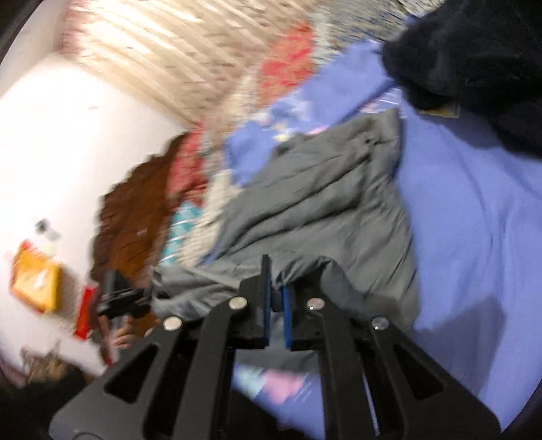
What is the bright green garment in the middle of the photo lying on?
The garment is grey, not green; it's on a blue sheet.

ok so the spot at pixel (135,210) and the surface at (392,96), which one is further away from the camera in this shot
spot at pixel (135,210)

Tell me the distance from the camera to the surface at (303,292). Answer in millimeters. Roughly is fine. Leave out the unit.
89

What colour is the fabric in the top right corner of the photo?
Black

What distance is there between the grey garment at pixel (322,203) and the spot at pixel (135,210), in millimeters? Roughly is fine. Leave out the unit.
1249

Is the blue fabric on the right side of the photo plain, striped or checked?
Plain

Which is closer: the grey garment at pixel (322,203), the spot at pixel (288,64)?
grey garment

